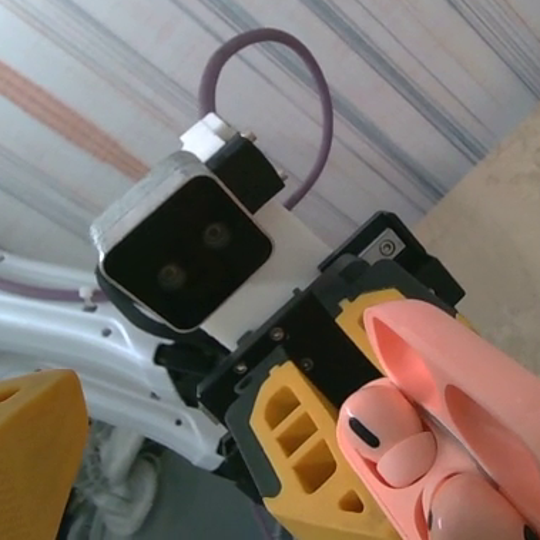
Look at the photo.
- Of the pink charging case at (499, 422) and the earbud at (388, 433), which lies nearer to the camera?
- The pink charging case
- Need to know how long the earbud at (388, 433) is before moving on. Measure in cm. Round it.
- Around 2 centimetres
